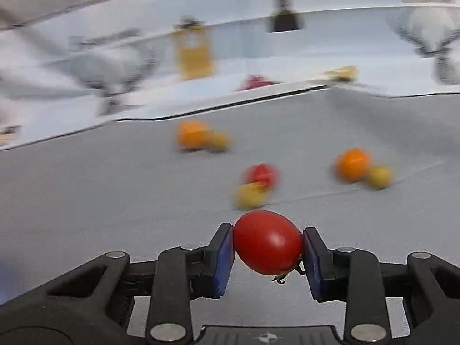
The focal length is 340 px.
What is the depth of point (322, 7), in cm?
55.2
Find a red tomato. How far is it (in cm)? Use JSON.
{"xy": [268, 242], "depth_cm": 12.6}
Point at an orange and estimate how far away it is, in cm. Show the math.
Pixel: (352, 166)
Endpoints: (348, 181), (356, 148)
Size in pixels = sqrt((356 - 348)^2 + (181 - 148)^2) = 34 px
Physical size: about 3.8 cm
Distance = focal length * physical size / size in pixels = 340 * 3.8 / 34 = 38.0 cm
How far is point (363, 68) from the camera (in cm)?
53.4
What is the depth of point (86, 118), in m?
0.516
